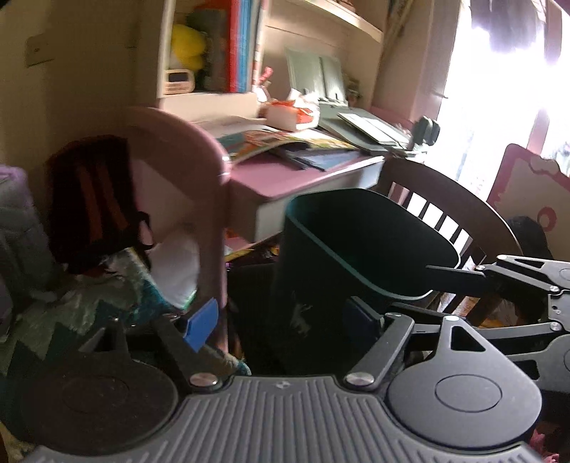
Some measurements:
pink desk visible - Yes.
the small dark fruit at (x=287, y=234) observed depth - Not in this picture.
